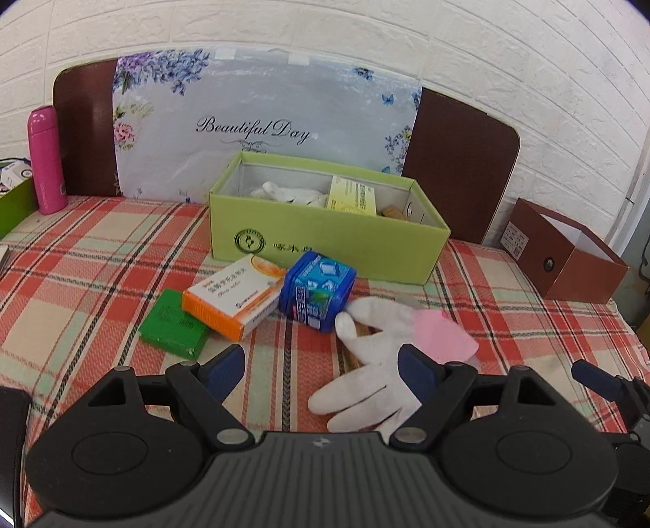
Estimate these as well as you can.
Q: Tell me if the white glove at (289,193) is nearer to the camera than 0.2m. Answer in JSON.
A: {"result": false}
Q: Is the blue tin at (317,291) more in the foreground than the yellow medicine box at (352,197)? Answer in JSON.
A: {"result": true}
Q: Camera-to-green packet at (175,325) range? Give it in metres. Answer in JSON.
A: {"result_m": 0.246}
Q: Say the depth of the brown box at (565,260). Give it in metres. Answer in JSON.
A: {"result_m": 0.367}
